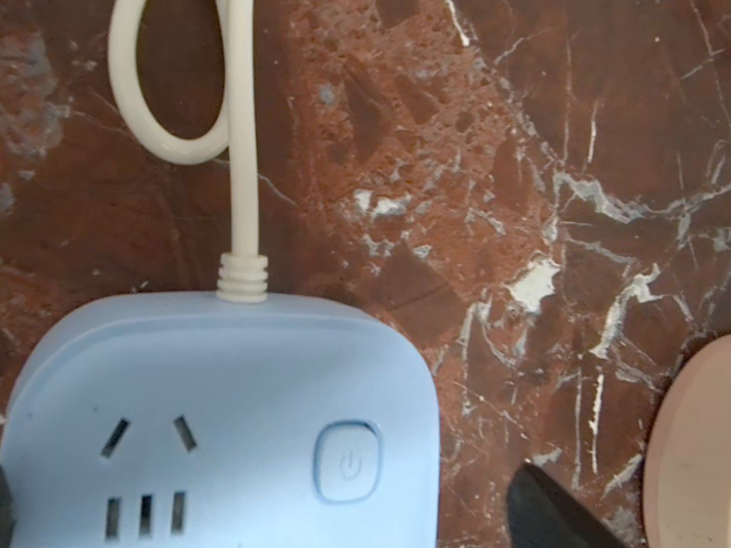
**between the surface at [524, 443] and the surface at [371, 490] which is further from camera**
the surface at [524, 443]

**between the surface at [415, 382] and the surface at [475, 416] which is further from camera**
the surface at [475, 416]

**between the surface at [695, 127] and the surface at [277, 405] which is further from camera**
the surface at [695, 127]

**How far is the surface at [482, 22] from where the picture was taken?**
approx. 0.172 metres

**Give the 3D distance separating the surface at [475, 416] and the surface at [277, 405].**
approx. 0.095 metres

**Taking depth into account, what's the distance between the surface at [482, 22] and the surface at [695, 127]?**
approx. 0.107 metres

